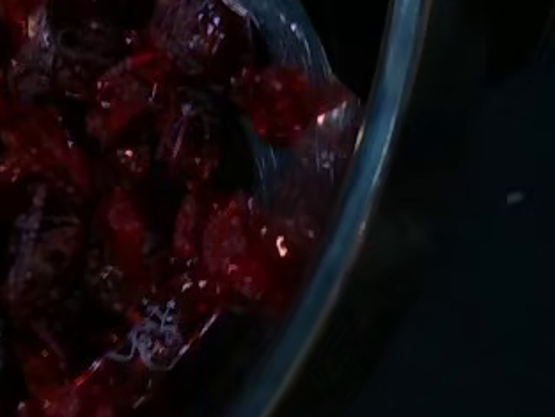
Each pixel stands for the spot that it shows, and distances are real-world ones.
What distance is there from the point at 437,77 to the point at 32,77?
10.4cm

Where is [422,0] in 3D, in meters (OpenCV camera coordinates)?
(0.014, -0.020, 0.064)

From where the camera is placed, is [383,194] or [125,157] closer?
[383,194]

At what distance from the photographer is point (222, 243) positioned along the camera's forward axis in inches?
4.89

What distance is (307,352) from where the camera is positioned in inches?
2.76

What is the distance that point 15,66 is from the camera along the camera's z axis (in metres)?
0.15

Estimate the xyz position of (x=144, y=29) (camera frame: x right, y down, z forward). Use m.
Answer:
(-0.025, -0.035, 0.139)

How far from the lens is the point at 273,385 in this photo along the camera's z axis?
7.2cm

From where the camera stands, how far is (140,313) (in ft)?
0.43

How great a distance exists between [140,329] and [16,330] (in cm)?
3.2

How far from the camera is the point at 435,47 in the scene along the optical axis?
0.07 meters

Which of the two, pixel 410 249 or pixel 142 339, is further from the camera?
pixel 142 339

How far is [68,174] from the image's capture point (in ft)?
0.47

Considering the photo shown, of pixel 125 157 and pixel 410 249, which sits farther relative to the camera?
pixel 125 157

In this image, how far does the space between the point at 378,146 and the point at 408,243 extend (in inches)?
0.49

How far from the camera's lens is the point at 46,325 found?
0.14 metres
